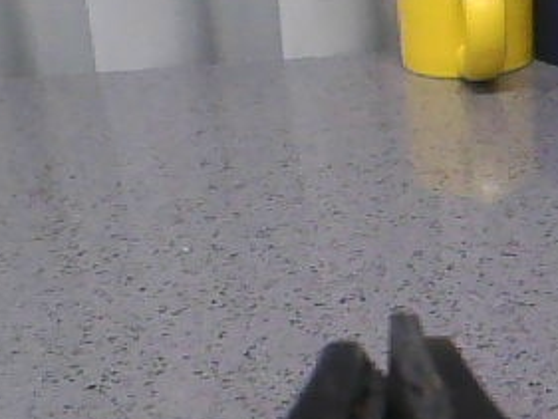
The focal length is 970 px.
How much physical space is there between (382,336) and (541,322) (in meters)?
0.053

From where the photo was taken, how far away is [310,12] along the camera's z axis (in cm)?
69.6

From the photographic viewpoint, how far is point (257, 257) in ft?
1.288

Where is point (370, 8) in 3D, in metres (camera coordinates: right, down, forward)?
(0.066, -0.146, 0.703)

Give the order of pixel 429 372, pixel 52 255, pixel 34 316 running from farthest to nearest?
pixel 52 255, pixel 34 316, pixel 429 372

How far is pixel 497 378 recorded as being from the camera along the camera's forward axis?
11.41 inches

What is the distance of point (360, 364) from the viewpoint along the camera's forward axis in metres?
0.111

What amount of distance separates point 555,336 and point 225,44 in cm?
48.2

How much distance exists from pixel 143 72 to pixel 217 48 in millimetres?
60

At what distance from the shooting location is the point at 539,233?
0.381 metres

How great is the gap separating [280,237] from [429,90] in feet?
0.723

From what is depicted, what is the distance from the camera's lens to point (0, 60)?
29.85 inches

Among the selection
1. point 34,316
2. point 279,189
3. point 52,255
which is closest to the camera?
point 34,316

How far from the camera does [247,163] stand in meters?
0.503

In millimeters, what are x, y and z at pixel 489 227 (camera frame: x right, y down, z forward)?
(86, 7, 391)

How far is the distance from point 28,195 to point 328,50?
0.285 metres

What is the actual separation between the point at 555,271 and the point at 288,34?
398 mm

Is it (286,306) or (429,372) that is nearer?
(429,372)

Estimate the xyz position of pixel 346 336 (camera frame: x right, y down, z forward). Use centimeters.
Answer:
(2.3, 4.2, 32.6)

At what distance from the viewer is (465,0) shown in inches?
21.85

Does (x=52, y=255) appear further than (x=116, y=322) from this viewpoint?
Yes

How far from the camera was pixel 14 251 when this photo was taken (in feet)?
1.413

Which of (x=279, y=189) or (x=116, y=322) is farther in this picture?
(x=279, y=189)
